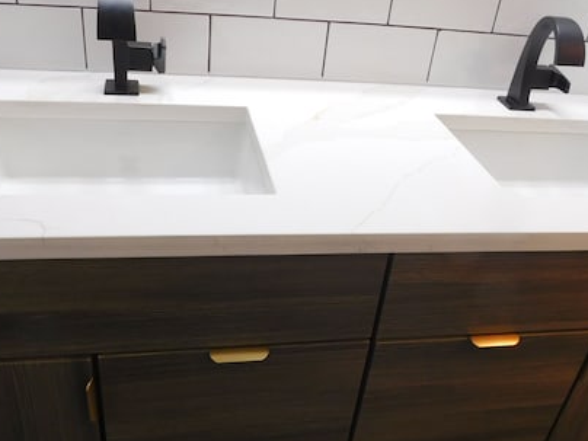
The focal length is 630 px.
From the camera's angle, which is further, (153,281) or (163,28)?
(163,28)

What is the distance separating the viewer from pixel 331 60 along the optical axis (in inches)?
49.9

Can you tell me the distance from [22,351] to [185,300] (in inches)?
8.8

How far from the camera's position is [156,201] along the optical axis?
81cm

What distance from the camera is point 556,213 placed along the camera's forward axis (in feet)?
2.87

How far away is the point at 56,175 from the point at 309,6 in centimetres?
56

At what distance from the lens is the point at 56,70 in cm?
119

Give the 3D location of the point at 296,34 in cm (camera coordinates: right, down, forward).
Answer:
(0, -35, 123)

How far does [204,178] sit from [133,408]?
445mm

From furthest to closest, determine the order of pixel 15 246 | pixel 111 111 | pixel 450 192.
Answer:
pixel 111 111
pixel 450 192
pixel 15 246

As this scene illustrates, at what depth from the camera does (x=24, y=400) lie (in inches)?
33.6

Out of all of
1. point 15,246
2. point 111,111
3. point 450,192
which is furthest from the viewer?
point 111,111

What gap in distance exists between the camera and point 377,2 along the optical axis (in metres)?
1.23

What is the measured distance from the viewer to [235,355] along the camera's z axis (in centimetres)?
87

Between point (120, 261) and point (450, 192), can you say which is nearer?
point (120, 261)

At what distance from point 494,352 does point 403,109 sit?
0.48 meters

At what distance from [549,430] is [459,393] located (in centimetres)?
23

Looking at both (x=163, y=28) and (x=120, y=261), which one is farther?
(x=163, y=28)

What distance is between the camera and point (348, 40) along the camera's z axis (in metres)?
1.25

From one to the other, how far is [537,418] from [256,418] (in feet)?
1.64

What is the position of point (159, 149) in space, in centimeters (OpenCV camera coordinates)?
(-24, -13, 114)

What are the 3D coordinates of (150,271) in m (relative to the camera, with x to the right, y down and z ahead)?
(-0.18, 0.06, 0.77)

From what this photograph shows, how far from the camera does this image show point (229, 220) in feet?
2.56
